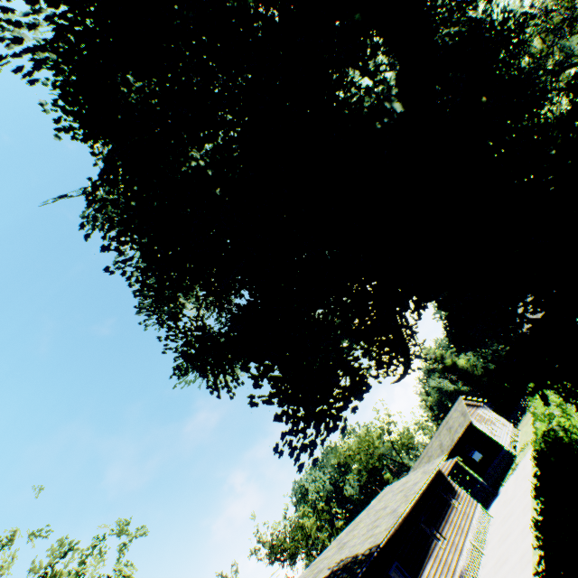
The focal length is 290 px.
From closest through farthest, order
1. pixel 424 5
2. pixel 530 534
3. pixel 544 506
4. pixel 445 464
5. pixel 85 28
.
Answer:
pixel 544 506 < pixel 85 28 < pixel 424 5 < pixel 530 534 < pixel 445 464

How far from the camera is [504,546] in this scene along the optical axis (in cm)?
1595

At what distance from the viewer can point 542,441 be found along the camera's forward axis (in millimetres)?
10852

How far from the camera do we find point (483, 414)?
115 feet

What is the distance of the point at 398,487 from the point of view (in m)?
23.8

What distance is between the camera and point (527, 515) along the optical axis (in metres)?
15.7

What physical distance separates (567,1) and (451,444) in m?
38.7

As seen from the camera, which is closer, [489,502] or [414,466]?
[489,502]

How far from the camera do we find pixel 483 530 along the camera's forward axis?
71.9 ft

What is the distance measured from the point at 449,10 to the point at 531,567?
2284 cm

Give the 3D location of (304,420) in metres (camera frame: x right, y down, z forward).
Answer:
(0.76, 6.29, 13.83)

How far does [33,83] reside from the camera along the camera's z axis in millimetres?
9594

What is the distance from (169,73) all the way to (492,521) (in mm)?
33751

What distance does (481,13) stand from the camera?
1436cm

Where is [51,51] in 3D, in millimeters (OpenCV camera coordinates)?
(-8004, -8004, 9758)

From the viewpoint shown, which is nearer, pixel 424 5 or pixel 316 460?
pixel 316 460

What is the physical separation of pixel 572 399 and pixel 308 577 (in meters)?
19.5

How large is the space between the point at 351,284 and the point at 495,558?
18.3 meters

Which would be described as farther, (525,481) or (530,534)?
(525,481)

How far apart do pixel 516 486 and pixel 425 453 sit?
52.0 ft

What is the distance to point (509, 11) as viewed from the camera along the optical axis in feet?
45.0

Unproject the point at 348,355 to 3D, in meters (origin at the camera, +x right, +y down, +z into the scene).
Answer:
(2.98, 3.34, 14.55)

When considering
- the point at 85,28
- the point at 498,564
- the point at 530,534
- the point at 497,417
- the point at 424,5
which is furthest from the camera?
the point at 497,417
